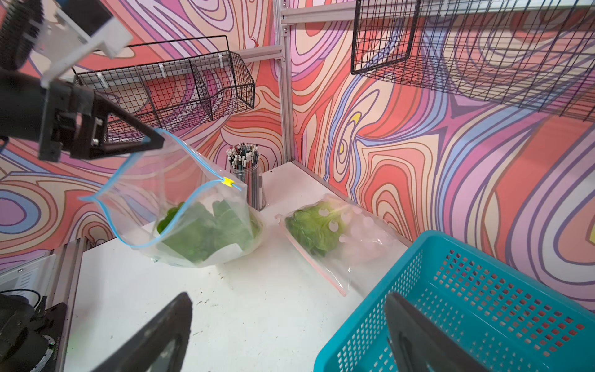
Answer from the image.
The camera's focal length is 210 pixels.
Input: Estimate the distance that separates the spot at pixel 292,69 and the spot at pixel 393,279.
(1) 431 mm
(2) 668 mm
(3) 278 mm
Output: 2
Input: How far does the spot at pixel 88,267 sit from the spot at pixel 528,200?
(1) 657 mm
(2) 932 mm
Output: 2
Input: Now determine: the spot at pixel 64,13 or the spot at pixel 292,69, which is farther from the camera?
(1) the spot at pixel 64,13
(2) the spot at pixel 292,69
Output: 2
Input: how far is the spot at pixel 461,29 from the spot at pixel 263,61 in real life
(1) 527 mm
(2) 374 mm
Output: 1
